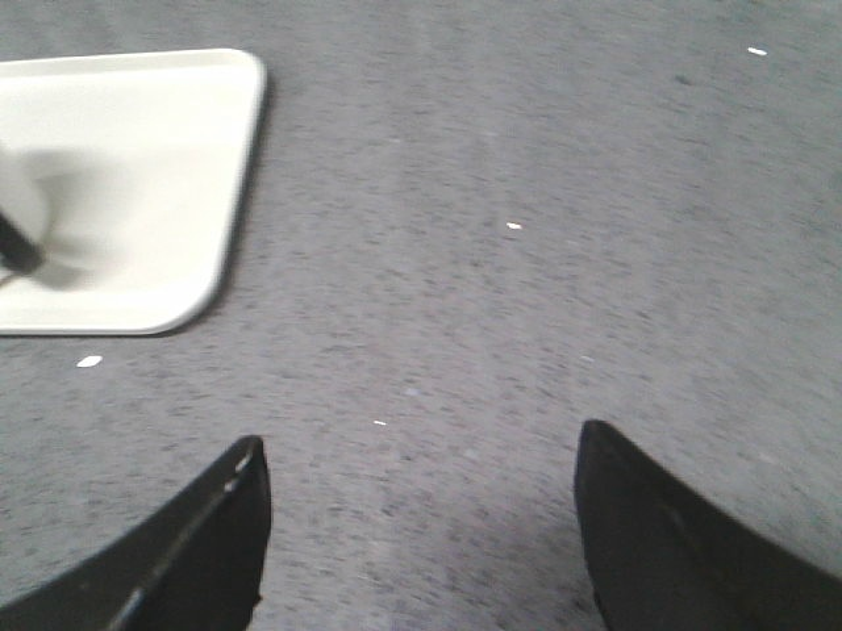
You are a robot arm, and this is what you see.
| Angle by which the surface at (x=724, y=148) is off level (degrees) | 0 deg |
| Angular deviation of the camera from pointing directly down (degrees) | 32 deg |
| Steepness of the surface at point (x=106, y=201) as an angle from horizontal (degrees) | 0 deg |
